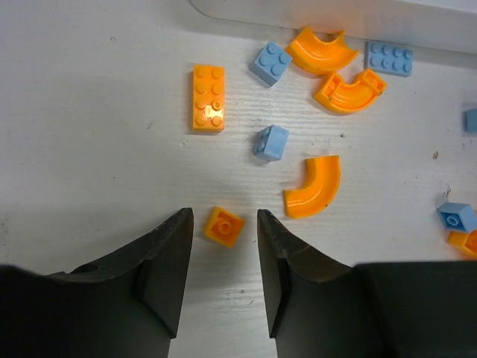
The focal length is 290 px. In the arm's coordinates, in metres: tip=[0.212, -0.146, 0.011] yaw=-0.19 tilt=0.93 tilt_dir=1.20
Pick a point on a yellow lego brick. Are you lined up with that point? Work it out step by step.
Yellow lego brick: pixel (222, 227)
Where the gripper would land if lowered straight down: (228, 214)
Gap right in the picture: about -0.004 m
Gap up in the picture: about -0.007 m
Picture right, in the arm's axes = (cos(yaw), sin(yaw)) = (cos(-0.19), sin(-0.19)) = (0.982, -0.189)
Picture up, in the arm's axes = (-sin(yaw), cos(yaw)) = (0.189, 0.982)
Move = gap right * picture right + gap up * picture up = -0.004 * (0.982, -0.189) + (-0.007) * (0.189, 0.982) = (-0.005, -0.006) m
New position = tip + move = (0.212, -0.146) + (-0.005, -0.006) = (0.207, -0.152) m
Length of the move = sqrt((-0.005)^2 + (-0.006)^2) = 0.008 m
Lined up (within 0.02 m)? 0.008 < 0.02, so yes
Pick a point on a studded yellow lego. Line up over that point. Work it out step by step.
Studded yellow lego: pixel (209, 77)
Where the gripper would land if lowered straight down: (228, 214)
Gap right in the picture: about -0.010 m
Gap up in the picture: about 0.068 m
Picture right, in the arm's axes = (cos(yaw), sin(yaw)) = (cos(-0.19), sin(-0.19)) = (0.982, -0.189)
Picture up, in the arm's axes = (-sin(yaw), cos(yaw)) = (0.189, 0.982)
Move = gap right * picture right + gap up * picture up = -0.010 * (0.982, -0.189) + 0.068 * (0.189, 0.982) = (0.003, 0.069) m
New position = tip + move = (0.212, -0.146) + (0.003, 0.069) = (0.215, -0.077) m
Length of the move = sqrt(0.003^2 + 0.069^2) = 0.069 m
Lined up already (within 0.02 m)? 0.069 >= 0.02, so no
